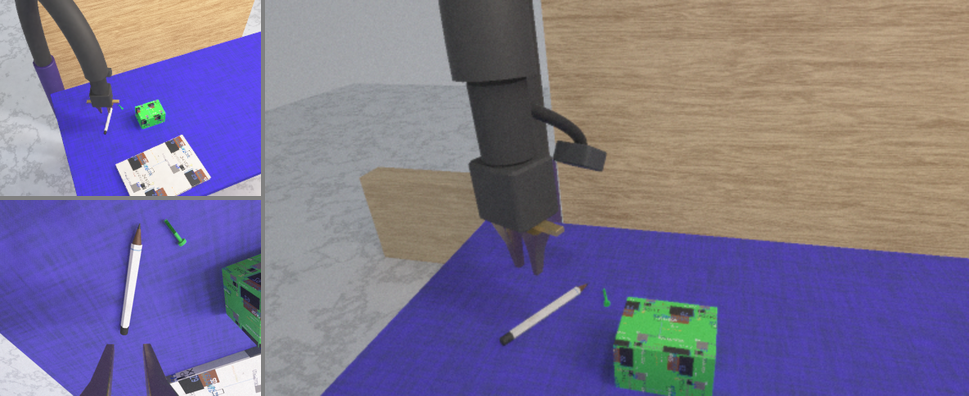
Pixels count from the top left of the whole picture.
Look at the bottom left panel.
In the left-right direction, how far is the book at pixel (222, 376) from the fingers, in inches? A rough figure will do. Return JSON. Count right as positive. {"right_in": 6}
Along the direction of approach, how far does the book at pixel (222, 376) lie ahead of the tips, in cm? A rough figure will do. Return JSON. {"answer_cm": 6}
